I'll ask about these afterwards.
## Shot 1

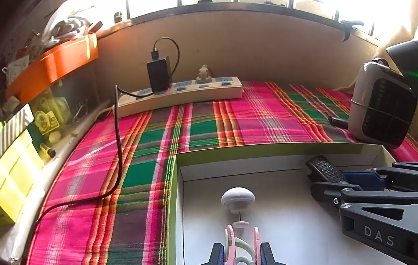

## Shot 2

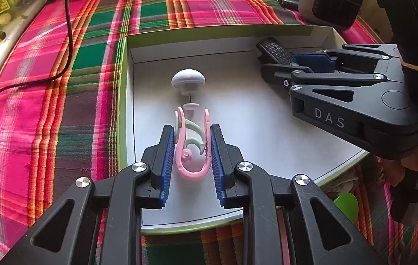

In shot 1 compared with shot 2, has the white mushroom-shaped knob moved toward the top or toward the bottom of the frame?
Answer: toward the bottom
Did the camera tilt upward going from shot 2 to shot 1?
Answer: yes
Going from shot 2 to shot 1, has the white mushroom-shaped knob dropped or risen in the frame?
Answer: dropped
